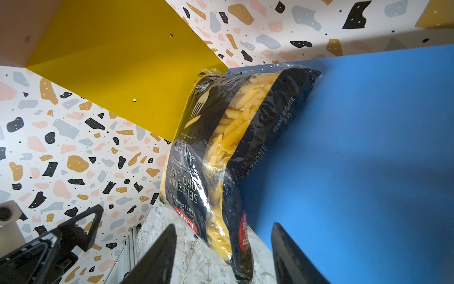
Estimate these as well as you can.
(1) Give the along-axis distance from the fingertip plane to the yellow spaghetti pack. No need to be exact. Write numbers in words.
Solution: One hundred millimetres
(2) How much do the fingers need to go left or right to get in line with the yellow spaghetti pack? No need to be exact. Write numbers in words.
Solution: Right: twenty millimetres
